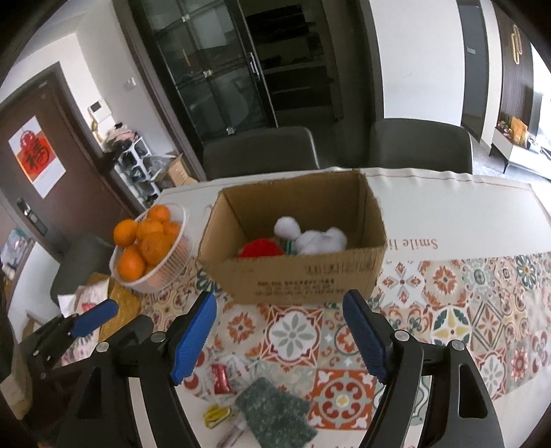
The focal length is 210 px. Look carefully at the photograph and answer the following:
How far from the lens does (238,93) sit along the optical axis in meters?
1.206

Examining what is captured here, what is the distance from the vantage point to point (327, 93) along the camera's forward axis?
2.490m

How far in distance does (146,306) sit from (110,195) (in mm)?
1806

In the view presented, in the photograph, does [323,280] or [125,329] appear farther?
[323,280]

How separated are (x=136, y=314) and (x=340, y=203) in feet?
1.688

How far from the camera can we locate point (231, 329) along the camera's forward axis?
34.7 cm

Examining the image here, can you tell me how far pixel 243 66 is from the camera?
1034 mm

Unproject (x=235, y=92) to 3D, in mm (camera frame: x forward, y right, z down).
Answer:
(1203, -301, -1004)

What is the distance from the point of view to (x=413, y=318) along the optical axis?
0.276 meters

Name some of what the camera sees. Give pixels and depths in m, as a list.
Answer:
- cardboard box [310, 276]: 0.259 m
- red pompom [260, 247]: 0.321 m
- worktop [448, 207]: 0.384 m
- white plush toy [317, 241]: 0.285 m

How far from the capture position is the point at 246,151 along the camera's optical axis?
1.982ft

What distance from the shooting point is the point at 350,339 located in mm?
289

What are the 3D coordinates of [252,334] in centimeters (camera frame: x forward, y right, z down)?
(33.1, -4.4, 16.4)

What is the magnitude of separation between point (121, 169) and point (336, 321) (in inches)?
80.84

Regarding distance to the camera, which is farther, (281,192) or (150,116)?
(150,116)

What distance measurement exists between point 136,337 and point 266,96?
4.866ft

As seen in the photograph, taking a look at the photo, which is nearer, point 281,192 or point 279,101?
point 281,192

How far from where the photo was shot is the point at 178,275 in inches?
17.68
